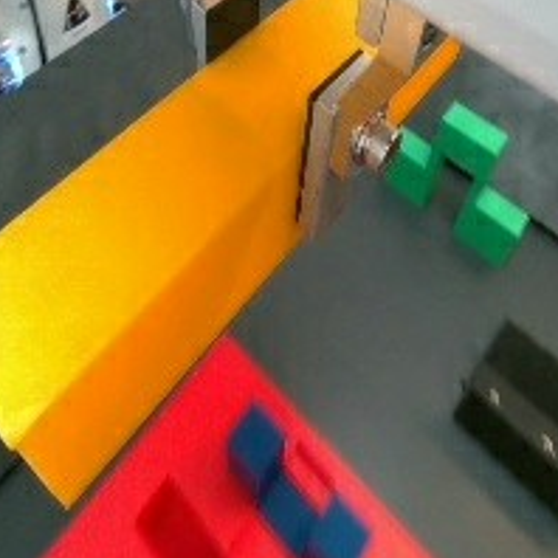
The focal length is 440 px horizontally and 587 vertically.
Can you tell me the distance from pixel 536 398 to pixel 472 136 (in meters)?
0.201

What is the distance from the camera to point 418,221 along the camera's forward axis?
0.542m

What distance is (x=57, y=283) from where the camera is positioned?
10.3 cm

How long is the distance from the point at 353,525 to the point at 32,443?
0.764 ft

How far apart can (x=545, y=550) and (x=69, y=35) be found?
2.031 feet

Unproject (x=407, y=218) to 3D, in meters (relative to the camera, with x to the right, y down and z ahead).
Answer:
(0.153, -0.055, 0.543)

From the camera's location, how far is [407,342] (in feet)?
1.539

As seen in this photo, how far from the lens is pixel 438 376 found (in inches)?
17.89

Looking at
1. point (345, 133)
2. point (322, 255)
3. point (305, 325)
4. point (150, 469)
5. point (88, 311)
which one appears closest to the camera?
point (88, 311)

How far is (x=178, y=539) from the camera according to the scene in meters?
0.357

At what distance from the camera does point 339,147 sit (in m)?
0.124

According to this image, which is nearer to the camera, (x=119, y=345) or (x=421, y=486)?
(x=119, y=345)

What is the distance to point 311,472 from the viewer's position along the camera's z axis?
360 millimetres

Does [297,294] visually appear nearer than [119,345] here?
No

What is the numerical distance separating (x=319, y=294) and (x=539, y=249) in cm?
26.6

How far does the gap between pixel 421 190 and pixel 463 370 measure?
168mm

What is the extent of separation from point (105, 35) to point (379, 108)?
1.215ft

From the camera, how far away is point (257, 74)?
0.144 metres

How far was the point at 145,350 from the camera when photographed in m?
0.112

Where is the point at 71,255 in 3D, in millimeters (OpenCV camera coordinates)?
(-52, -4, 107)

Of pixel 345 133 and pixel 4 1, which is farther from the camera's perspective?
pixel 4 1

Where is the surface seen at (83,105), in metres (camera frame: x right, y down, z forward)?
(-0.185, -0.123, 0.397)

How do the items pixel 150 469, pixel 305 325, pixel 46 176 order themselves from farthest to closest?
pixel 305 325, pixel 46 176, pixel 150 469
